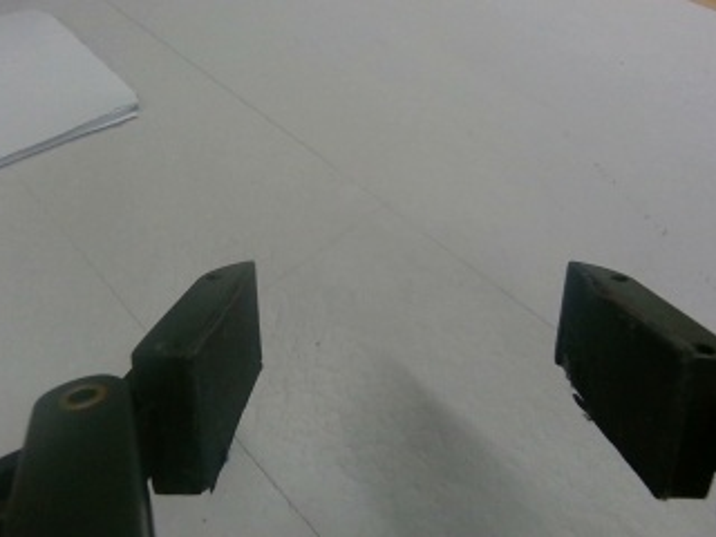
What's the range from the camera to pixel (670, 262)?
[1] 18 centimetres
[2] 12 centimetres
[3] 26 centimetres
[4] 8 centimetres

1

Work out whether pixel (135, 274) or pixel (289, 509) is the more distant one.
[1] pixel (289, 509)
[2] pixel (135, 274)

2

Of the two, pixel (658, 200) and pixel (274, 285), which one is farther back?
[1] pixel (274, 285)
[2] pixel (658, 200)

2

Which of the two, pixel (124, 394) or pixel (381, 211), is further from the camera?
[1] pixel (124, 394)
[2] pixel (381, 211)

2

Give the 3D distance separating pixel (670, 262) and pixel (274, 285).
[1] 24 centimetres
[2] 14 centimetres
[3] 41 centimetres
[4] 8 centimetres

2

